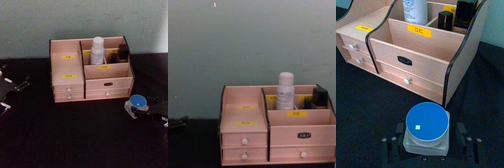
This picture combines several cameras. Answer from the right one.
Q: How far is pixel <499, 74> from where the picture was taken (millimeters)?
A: 290 mm
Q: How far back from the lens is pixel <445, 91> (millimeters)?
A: 208 mm
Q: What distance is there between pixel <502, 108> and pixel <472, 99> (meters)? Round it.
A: 0.05 m
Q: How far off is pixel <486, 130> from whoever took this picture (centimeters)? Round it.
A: 21 cm
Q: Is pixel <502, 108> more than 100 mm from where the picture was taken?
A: Yes
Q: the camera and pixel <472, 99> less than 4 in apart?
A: No
